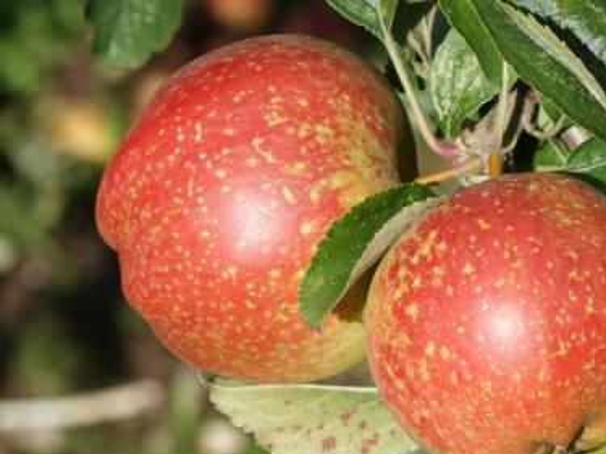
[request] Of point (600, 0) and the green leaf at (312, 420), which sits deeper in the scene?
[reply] The green leaf at (312, 420).
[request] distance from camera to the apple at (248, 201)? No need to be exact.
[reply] 37 centimeters.
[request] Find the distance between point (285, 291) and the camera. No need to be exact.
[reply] 38 centimeters.
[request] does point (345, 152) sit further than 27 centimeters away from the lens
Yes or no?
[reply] Yes.
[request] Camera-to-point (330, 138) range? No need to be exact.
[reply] 38 centimeters.
